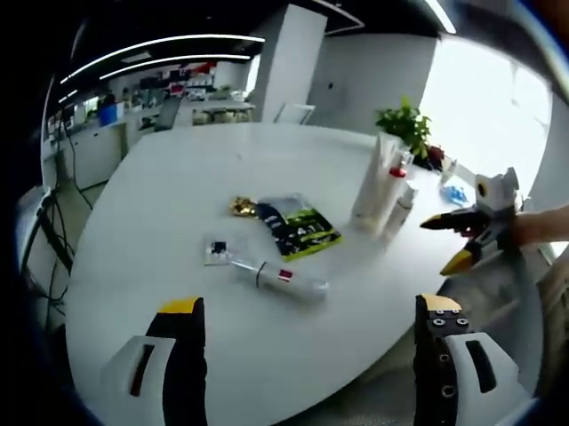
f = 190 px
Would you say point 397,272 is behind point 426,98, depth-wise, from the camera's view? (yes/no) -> no
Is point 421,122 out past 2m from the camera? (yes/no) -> no
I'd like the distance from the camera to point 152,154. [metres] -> 0.471
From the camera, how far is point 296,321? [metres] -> 0.193
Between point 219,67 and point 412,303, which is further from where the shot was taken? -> point 219,67
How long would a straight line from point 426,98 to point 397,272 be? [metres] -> 2.539
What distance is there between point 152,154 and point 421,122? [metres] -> 1.287
